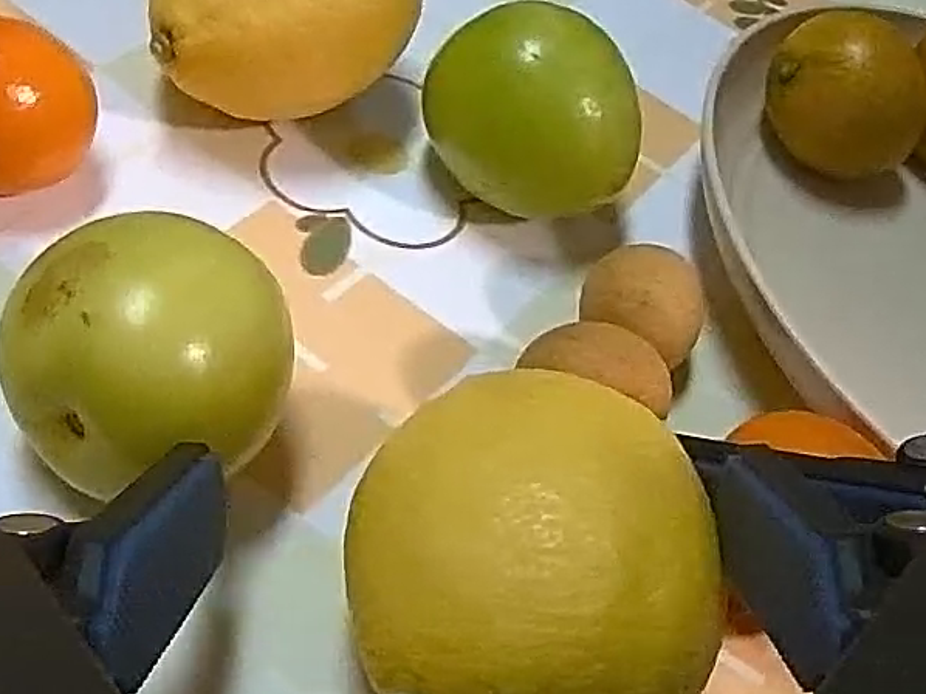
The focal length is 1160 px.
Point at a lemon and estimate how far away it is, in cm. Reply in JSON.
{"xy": [535, 563], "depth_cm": 13.9}
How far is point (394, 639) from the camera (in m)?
0.143
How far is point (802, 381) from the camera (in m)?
0.218
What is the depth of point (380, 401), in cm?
21.5
